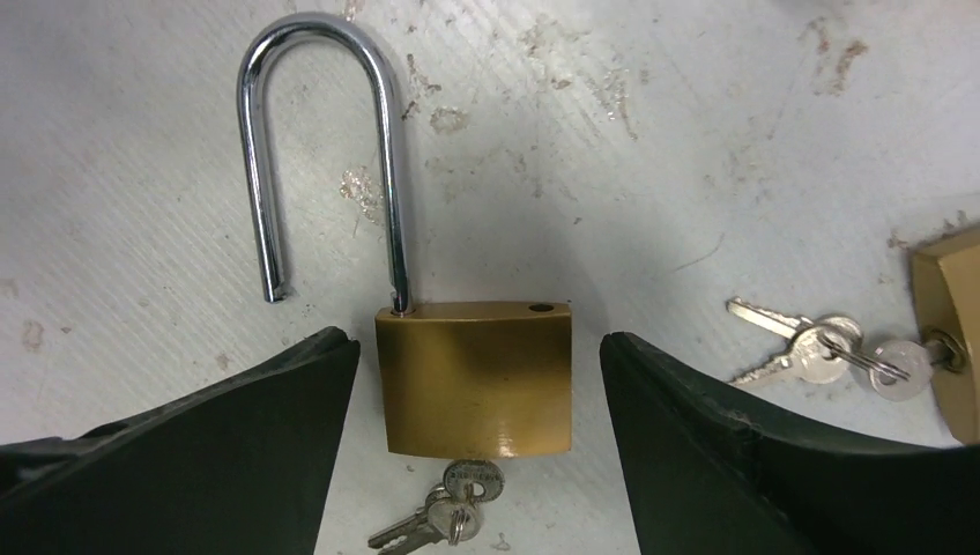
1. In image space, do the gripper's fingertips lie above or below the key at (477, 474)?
In the photo, the gripper's fingertips are above the key at (477, 474).
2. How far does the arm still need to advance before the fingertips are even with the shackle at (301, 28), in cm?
About 5.5 centimetres, forward only.
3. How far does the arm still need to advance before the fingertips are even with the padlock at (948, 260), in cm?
About 0.7 centimetres, forward only.
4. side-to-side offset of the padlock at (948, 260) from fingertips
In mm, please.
Something like 128 millimetres to the right.
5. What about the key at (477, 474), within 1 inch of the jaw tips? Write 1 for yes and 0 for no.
0
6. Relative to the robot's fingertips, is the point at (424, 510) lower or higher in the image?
In the image, the point at (424, 510) appears lower than the robot's fingertips.
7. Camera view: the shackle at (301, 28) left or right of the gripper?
Left, that's it.
